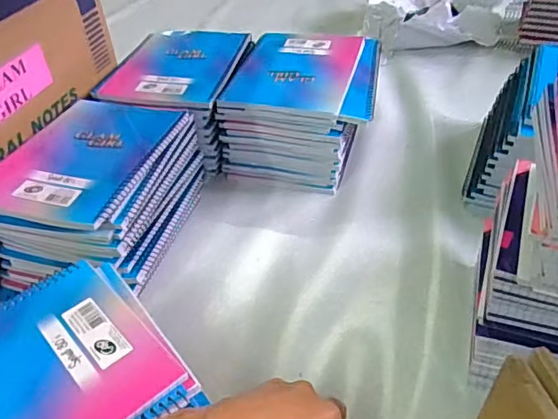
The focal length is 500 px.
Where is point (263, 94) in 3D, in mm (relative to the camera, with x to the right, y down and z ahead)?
(-19, -139, 599)

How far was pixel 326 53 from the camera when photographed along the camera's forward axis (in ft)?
2.217

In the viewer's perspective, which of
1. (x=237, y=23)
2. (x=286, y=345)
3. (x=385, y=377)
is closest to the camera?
(x=385, y=377)

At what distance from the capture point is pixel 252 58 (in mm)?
676

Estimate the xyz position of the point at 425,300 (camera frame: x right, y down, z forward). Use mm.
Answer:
(148, 92, 502)

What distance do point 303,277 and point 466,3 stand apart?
0.737 m

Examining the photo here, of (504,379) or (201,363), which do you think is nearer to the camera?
(504,379)

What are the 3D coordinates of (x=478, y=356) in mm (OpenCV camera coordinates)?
(168, 124, 419)

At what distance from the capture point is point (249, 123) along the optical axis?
2.006 ft

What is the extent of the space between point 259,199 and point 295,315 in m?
0.189

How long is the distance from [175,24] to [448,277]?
85.6cm

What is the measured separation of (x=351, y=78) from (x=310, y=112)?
94 millimetres

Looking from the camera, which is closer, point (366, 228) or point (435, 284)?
point (435, 284)

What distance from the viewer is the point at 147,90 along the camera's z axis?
62.8 centimetres

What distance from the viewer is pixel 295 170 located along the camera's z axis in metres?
0.645

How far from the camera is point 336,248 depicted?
57.0 centimetres

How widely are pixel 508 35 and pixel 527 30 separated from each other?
1.25 inches

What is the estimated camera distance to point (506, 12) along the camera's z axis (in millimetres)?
967

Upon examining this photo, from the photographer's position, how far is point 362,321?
0.487 m

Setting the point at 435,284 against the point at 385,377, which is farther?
the point at 435,284

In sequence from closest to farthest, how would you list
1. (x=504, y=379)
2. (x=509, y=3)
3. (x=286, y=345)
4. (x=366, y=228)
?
(x=504, y=379) < (x=286, y=345) < (x=366, y=228) < (x=509, y=3)

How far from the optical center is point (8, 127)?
0.536m

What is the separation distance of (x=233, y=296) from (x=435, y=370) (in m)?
0.213
